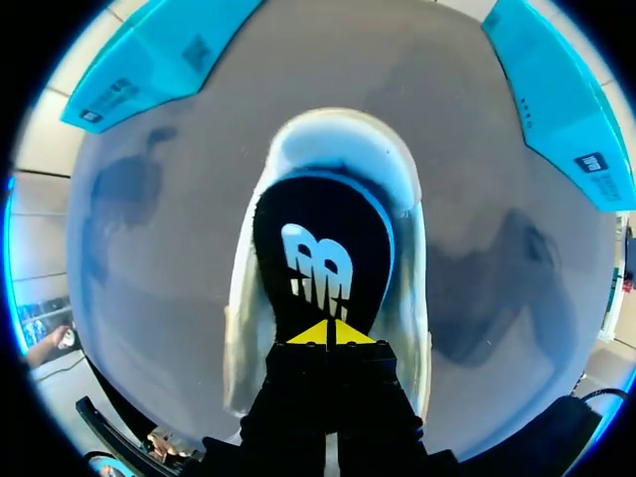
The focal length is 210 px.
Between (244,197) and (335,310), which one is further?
(244,197)

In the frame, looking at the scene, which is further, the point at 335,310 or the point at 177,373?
the point at 177,373

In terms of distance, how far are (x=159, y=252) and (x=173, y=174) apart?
89 mm

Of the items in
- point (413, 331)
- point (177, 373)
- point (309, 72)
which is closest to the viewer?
point (413, 331)

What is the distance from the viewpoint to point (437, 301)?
168 millimetres

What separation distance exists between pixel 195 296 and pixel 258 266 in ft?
0.46

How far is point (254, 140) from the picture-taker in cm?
16.7

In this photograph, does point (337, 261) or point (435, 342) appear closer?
point (337, 261)

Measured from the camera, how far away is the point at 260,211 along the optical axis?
0.248ft

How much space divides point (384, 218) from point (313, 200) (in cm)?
2.4

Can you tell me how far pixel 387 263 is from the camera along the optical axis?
0.07 metres

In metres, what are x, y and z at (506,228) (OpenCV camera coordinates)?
(0.180, -0.017, 0.161)

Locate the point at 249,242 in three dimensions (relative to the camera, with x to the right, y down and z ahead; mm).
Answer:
(-36, -1, 86)

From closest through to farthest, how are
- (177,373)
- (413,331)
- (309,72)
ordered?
(413,331) < (309,72) < (177,373)

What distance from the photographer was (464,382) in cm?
17.1

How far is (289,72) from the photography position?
6.36 inches

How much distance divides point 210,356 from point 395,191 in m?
0.24

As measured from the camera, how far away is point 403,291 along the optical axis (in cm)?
8.7

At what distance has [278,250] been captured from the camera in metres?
0.09

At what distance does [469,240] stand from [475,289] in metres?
0.05

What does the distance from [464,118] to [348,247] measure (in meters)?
0.20

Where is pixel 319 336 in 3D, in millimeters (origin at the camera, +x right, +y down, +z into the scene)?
(-6, 41, 87)

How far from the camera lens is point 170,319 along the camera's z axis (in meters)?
0.18
